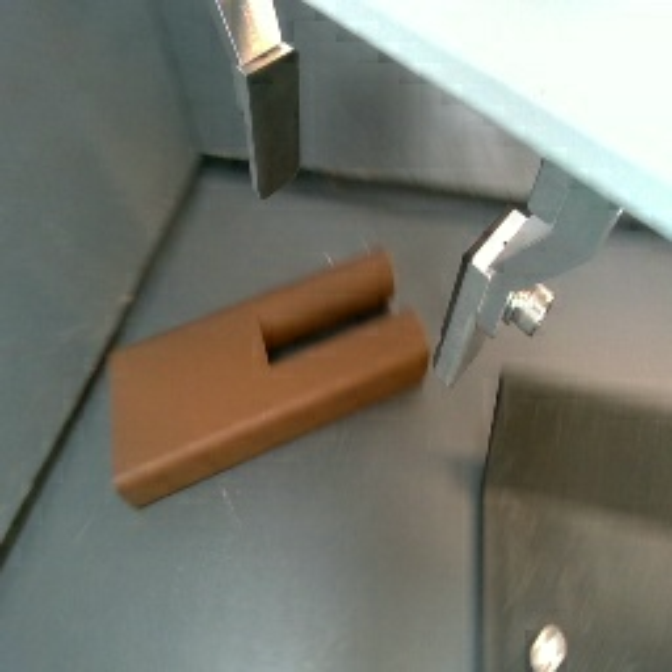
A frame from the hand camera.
The scene depth at the spot at pixel (584, 368) is 0.214 m.
Taking depth into account, the spot at pixel (536, 82) and the spot at pixel (458, 148) are 0.217 m apart.
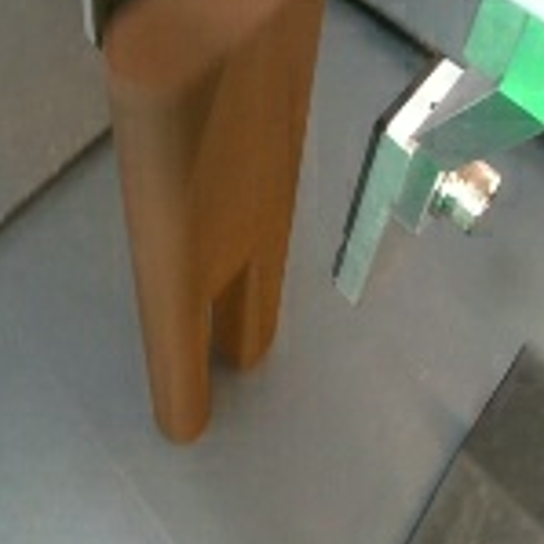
The scene depth at the spot at pixel (323, 129) is 0.321 m.
Taking depth into account, the spot at pixel (140, 23) and the spot at pixel (323, 129) are 0.206 m apart.
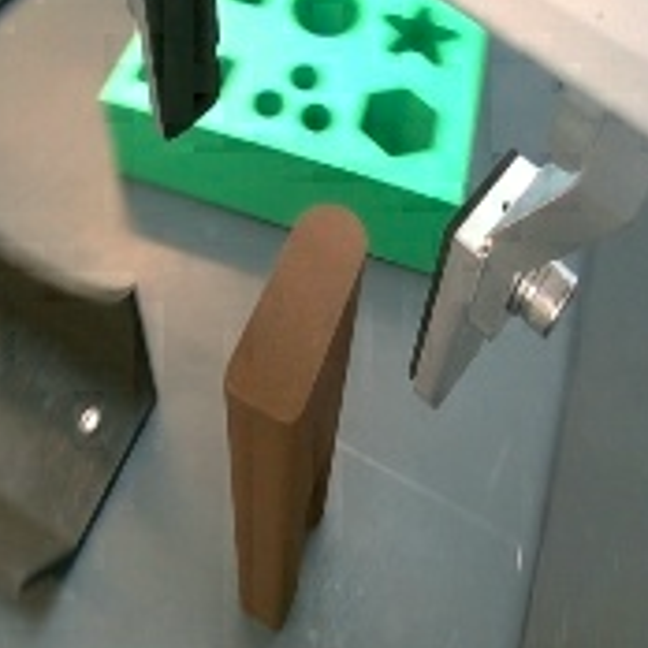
The scene depth at the spot at pixel (426, 117) is 0.385 m.
Taking depth into account, the spot at pixel (608, 355) and the spot at pixel (489, 270) are 0.254 m apart.
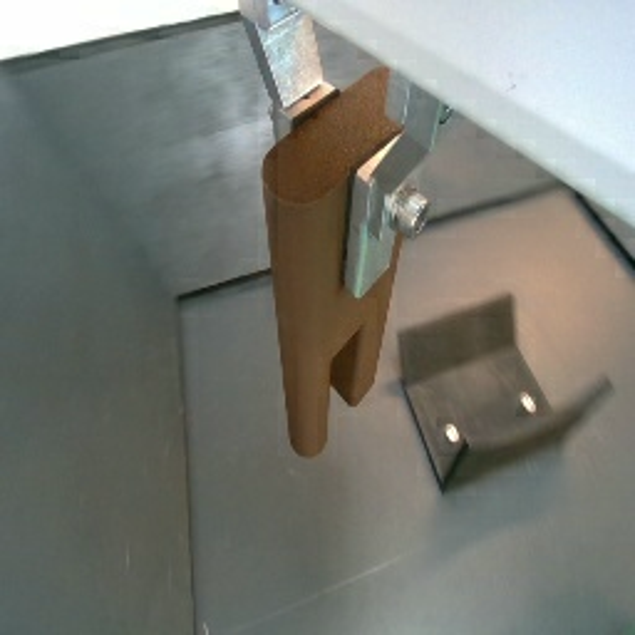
The scene depth at the spot at pixel (229, 281) is 0.431 m.
Taking depth into account, the spot at pixel (541, 219) and the spot at pixel (479, 276) are 0.114 m apart.
